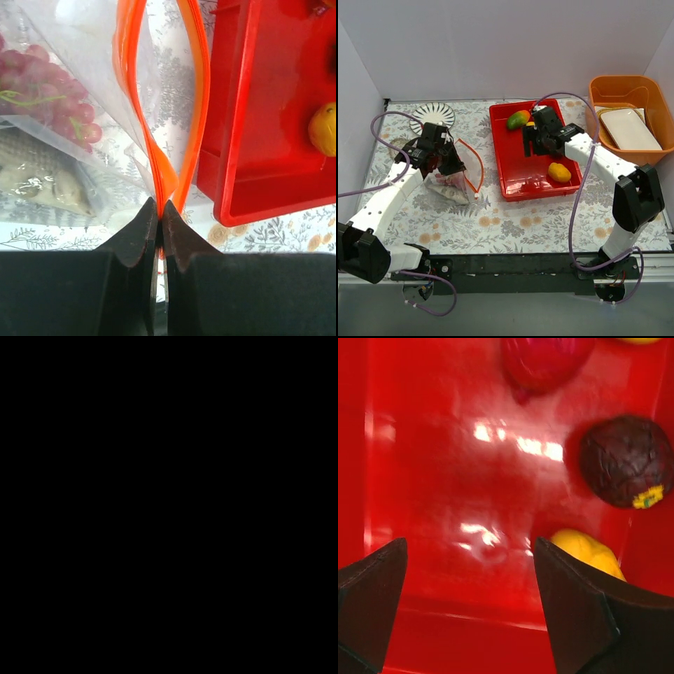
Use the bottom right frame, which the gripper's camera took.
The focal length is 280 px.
the yellow fruit at (588, 550) left/right of gripper: right
tool tip to the red apple at (546, 358) (meters): 0.131
required lateral move for the dark plum at (626, 461): right
